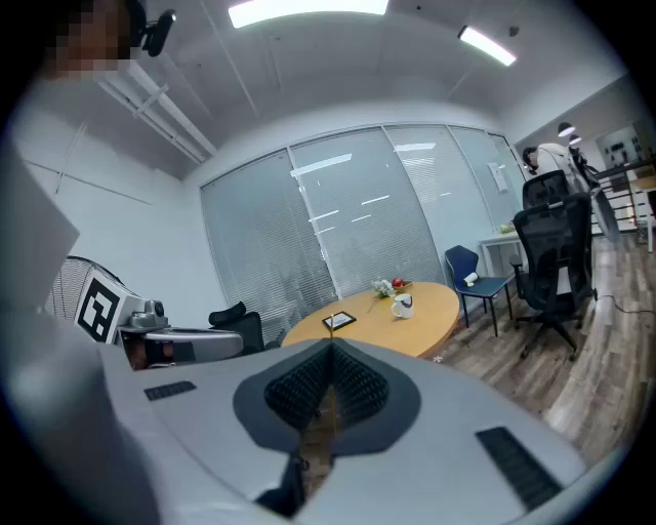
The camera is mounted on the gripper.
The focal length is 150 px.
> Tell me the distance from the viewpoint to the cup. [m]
It's roughly 0.60 m from the lens.
